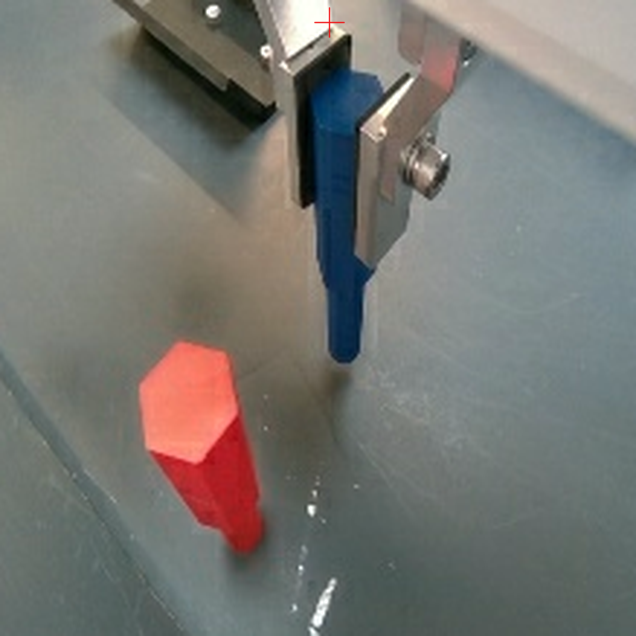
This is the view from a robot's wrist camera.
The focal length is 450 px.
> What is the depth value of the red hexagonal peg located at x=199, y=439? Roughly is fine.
97 mm
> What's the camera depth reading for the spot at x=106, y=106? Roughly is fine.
281 mm
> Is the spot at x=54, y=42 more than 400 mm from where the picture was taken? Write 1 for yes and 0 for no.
0
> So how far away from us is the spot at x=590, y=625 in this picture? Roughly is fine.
174 mm
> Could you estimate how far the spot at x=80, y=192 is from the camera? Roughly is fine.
253 mm
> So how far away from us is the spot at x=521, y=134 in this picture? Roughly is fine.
278 mm
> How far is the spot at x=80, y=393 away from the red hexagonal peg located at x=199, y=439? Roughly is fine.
138 mm
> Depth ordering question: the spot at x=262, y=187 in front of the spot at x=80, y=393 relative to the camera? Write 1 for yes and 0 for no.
0
